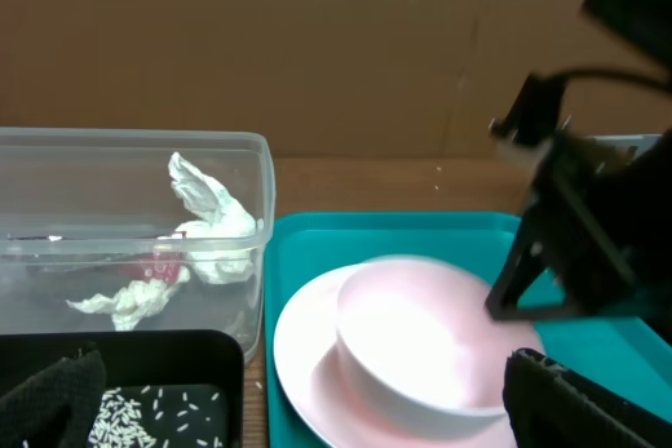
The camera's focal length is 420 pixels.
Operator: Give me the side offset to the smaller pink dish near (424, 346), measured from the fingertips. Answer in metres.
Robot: 0.087 metres to the right to line up with the smaller pink dish near (424, 346).
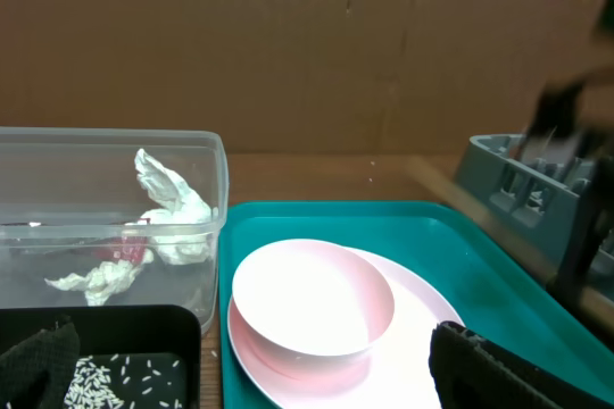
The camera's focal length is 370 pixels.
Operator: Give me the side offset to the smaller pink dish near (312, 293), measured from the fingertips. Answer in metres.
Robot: 0.048 metres to the right to line up with the smaller pink dish near (312, 293).
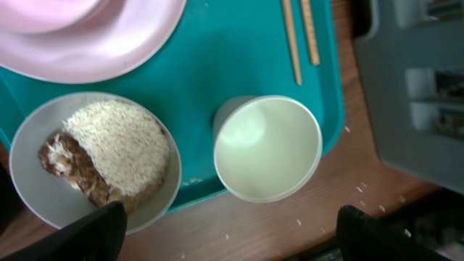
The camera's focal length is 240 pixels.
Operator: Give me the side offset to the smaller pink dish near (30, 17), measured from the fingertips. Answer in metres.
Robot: 0.158 metres to the left to line up with the smaller pink dish near (30, 17).
